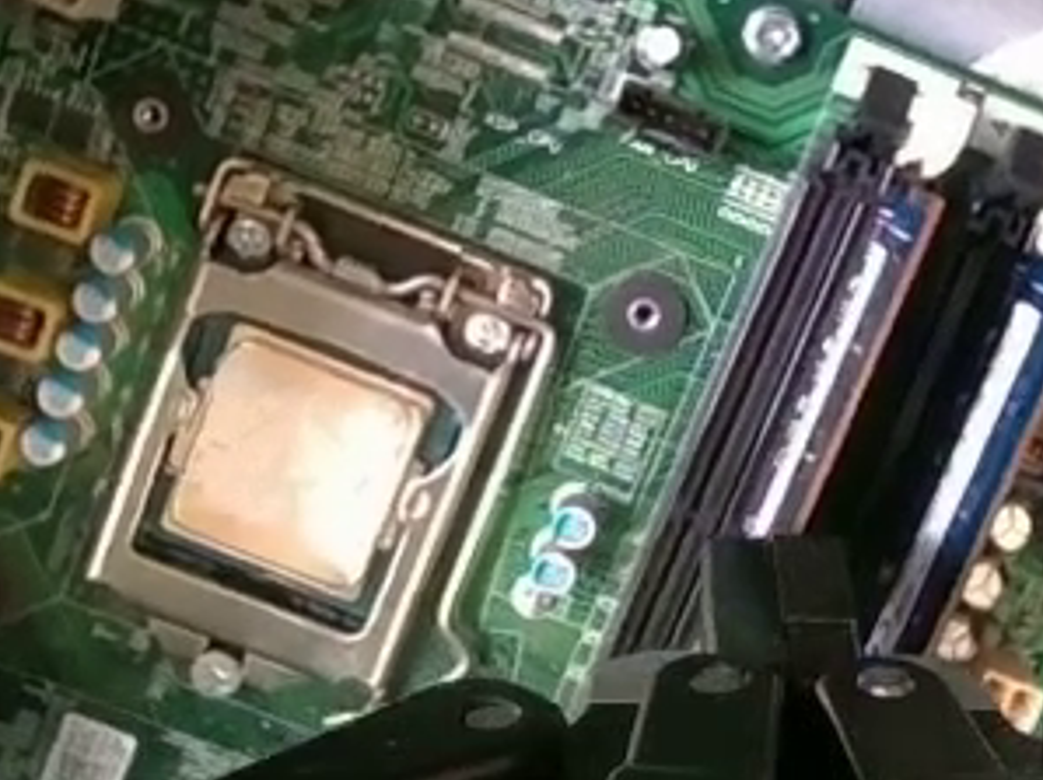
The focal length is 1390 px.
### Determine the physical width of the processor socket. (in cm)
5.1 centimeters wide.

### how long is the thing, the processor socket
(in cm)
Looks like 7.1 centimeters.

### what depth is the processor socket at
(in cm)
Approximately 19.7 centimeters.

